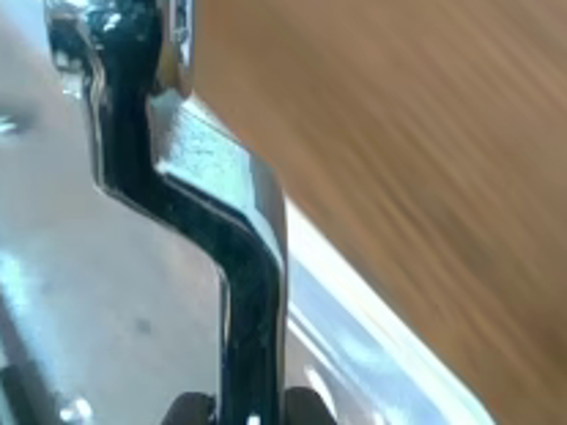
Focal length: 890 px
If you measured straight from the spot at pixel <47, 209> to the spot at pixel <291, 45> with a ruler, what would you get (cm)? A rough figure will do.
They're about 12 centimetres apart.
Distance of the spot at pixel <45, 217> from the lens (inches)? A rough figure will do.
Looks like 13 inches.
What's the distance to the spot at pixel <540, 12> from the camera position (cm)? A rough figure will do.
Maybe 36 centimetres.
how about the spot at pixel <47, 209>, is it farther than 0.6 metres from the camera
no
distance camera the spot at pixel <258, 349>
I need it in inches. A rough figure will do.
About 3 inches from the camera.
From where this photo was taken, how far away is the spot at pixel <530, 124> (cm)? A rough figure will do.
Estimated at 35 centimetres.
